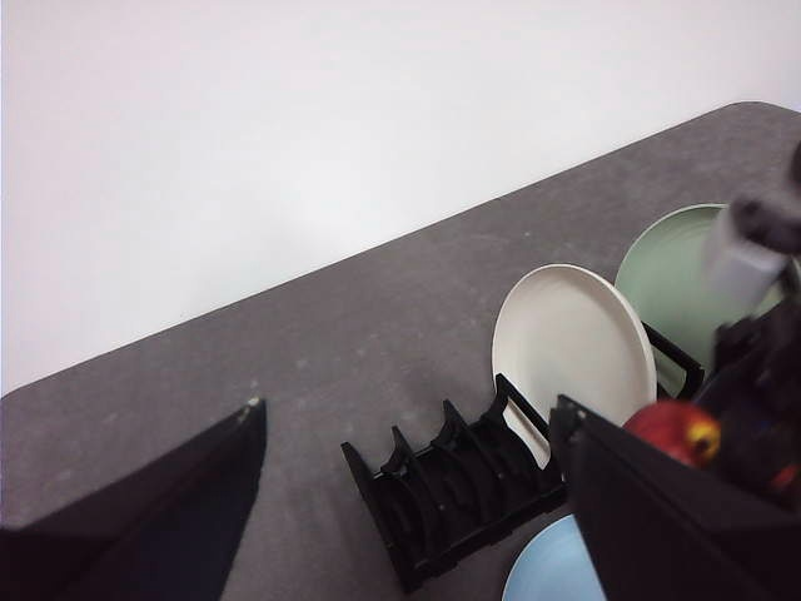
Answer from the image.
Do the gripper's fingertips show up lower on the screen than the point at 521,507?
no
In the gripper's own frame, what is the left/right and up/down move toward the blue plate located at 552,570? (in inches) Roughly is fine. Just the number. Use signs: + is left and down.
-5, 12
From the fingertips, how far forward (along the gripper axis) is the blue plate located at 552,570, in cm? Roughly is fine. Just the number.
25
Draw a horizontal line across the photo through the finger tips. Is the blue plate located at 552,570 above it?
no
